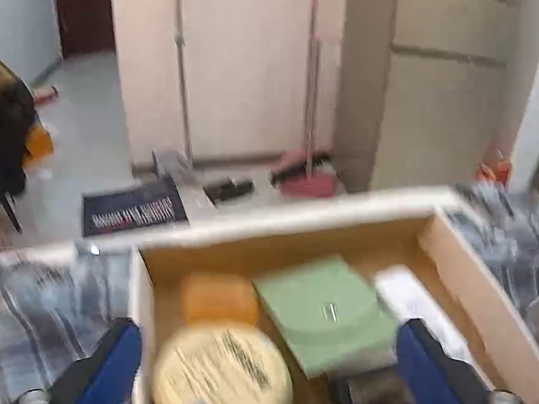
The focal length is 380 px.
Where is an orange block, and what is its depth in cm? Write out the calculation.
Position in the image: (219, 297)
Opposite edges: (180, 299), (259, 302)
Span in pixels = √((259 − 180)² + (302 − 299)²) = 79 px
Physical span ≈ 4.4 cm
Distance = focal length × physical span ÷ span in pixels = 380 × 4.4 ÷ 79 = 21.2 cm
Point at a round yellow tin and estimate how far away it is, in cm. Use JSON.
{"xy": [222, 387], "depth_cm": 17.1}
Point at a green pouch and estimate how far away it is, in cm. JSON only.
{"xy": [323, 313], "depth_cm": 23.6}
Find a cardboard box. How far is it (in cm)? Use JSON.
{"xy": [486, 297], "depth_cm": 24.0}
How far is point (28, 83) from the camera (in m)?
2.719
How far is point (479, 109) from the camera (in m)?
1.234
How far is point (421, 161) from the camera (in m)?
1.352
